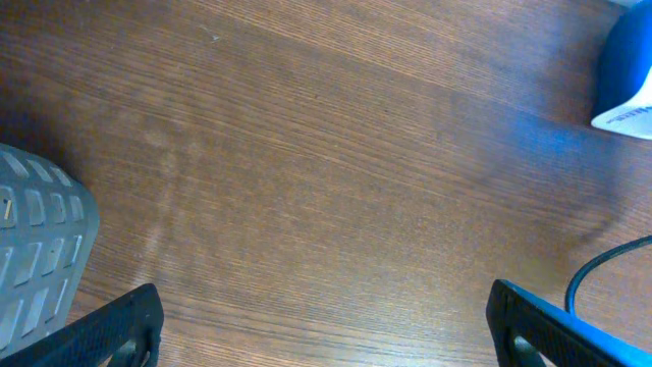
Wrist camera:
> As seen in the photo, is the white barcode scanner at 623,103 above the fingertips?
Yes.
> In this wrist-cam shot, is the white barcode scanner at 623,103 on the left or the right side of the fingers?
From what I can see, right.
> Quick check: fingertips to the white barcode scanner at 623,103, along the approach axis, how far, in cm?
22.7 cm ahead.
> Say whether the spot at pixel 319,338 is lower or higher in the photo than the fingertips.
In the photo, the spot at pixel 319,338 appears lower than the fingertips.
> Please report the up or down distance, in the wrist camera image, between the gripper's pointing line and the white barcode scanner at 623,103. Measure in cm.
Target offset 0.8 cm up.
